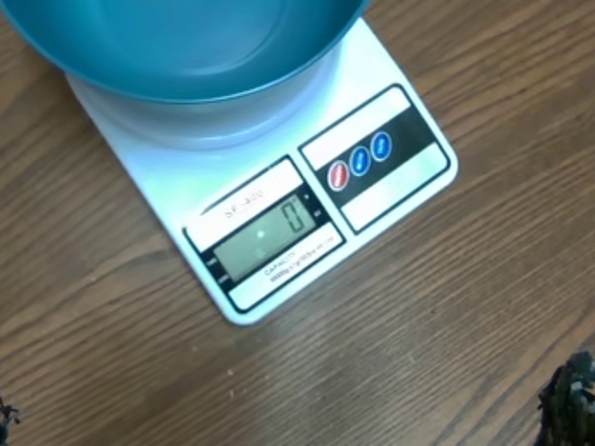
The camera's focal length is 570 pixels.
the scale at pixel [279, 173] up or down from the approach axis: down
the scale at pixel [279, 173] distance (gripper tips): 20.6 cm
